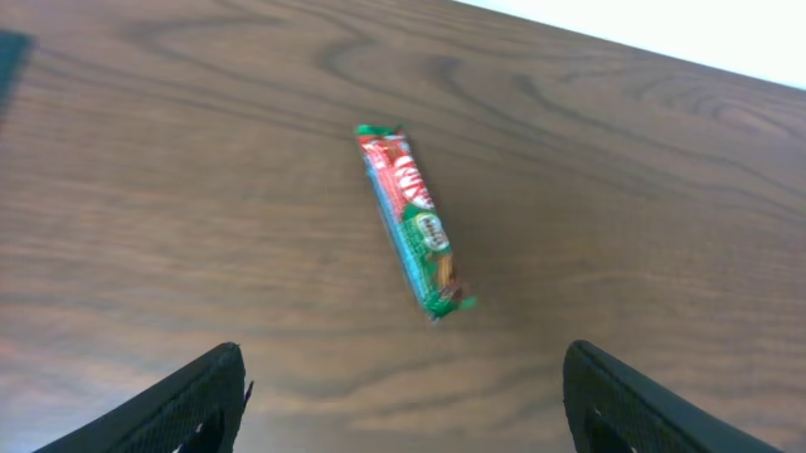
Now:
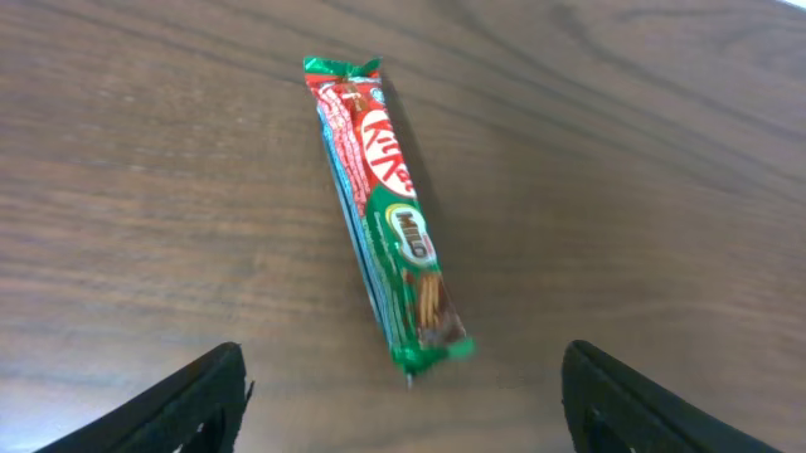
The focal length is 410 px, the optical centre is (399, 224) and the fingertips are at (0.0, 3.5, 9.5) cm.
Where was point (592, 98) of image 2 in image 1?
[546, 137]
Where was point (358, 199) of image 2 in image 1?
[395, 212]
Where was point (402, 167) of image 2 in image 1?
[424, 190]
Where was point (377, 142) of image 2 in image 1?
[407, 176]
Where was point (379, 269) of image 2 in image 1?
[412, 255]
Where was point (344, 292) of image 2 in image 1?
[389, 272]
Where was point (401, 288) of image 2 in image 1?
[427, 265]
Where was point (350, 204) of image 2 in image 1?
[391, 216]
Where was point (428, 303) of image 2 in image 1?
[445, 273]
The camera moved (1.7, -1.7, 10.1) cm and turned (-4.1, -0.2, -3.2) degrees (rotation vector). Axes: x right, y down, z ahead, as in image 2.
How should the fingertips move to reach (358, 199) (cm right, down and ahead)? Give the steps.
In image 1: (395, 212)
Lens distortion: small
With the camera's turn undone = (395, 212) rotated by (4.1, 0.2, 3.2) degrees = (398, 182)
Parallax in x = 398 − 358 = 40 px
Pixels from centre = 398 − 399 = -1 px
Depth = (focal length × move right − pixels from centre × move ahead) ÷ parallax = (410 × 1.7 − (-1) × 10.1) ÷ 40 = (697 − (-10.1)) ÷ 40 = 707.1 ÷ 40 = 17.7 cm
Right of the camera = (x − centre x) × depth ÷ focal length = (358 − 399) × 17.7 ÷ 410 = -1.8 cm
Down from the camera = (y − centre y) × depth ÷ focal length = (199 − 224) × 17.7 ÷ 410 = -1.1 cm
From the fingertips = (right, down, depth) − fingertips = (-1.8, -1.1, 17.7) − (0.0, 3.5, 9.5) = (-1.8, -4.6, 8.2) cm
Would closing now pinch that exact spot? no
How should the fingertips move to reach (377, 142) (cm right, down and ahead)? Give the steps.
In image 1: (407, 176)
Lens distortion: small
With the camera's turn undone = (407, 176) rotated by (4.1, 0.2, 3.2) degrees = (412, 147)
Parallax in x = 412 − 377 = 35 px
Pixels from centre = 412 − 399 = 13 px
Depth = (focal length × move right − pixels from centre × move ahead) ÷ parallax = (410 × 1.7 − 13 × 10.1) ÷ 35 = (697 − 131.3) ÷ 35 = 565.7 ÷ 35 = 16.2 cm
Right of the camera = (x − centre x) × depth ÷ focal length = (377 − 399) × 16.2 ÷ 410 = -0.9 cm
Down from the camera = (y − centre y) × depth ÷ focal length = (142 − 224) × 16.2 ÷ 410 = -3.2 cm
From the fingertips = (right, down, depth) − fingertips = (-0.9, -3.2, 16.2) − (0.0, 3.5, 9.5) = (-0.9, -6.7, 6.7) cm
Would closing now pinch that exact spot? no
